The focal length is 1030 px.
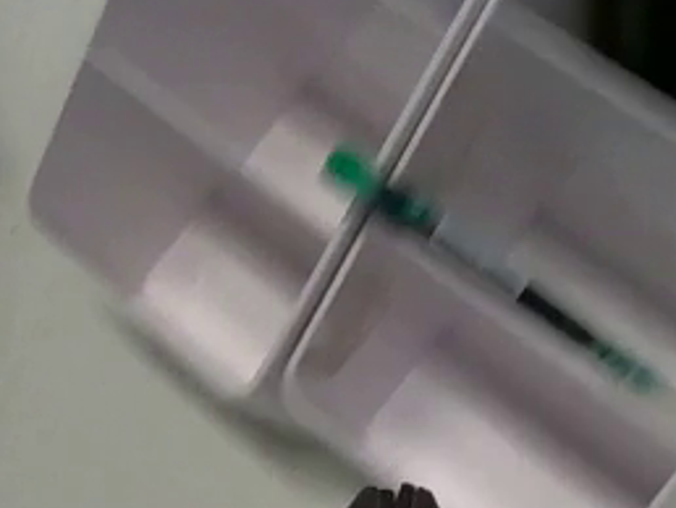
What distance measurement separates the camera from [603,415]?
0.24 metres

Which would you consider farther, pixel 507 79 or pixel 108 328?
pixel 108 328

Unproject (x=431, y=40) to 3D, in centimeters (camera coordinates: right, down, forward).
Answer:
(2.2, -4.9, 24.8)

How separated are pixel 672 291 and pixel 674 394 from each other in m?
0.03

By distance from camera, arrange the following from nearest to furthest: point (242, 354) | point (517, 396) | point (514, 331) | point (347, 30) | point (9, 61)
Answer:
point (514, 331), point (347, 30), point (517, 396), point (242, 354), point (9, 61)

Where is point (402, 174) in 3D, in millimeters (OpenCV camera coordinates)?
(16, -18, 246)

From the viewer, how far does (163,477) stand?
0.34m

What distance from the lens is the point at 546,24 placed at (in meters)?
0.25

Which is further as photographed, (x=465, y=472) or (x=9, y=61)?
(x=9, y=61)

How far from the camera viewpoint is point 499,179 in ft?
0.95

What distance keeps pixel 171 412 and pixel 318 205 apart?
0.279 ft

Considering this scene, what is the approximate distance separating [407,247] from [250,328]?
0.11 meters

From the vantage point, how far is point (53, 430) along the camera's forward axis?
0.36 meters

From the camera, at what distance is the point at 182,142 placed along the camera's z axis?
33.6 cm

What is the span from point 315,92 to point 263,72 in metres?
0.02

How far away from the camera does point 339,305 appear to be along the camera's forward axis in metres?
0.26

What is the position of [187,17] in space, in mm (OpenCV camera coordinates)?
(-41, -66, 306)

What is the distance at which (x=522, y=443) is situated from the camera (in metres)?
0.31

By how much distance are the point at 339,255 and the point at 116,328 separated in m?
0.14

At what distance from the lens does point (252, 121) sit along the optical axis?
358 millimetres

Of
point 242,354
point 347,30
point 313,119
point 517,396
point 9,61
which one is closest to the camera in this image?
point 347,30

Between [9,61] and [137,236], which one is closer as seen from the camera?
[137,236]

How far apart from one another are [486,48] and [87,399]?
0.633 feet
